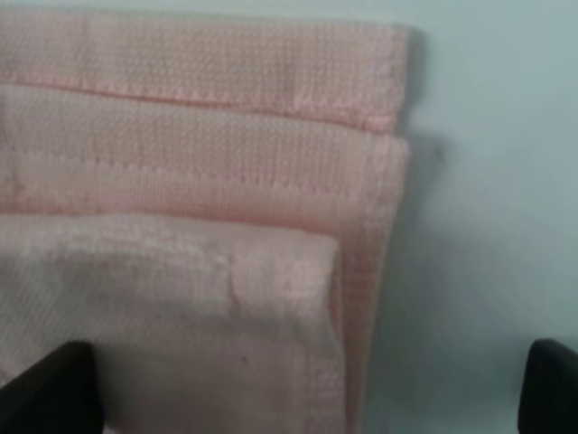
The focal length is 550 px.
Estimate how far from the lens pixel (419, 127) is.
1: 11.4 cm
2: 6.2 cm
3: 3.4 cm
1
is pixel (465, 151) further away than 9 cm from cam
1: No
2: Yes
2
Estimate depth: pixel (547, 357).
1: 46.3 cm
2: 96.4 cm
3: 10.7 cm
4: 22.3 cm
3
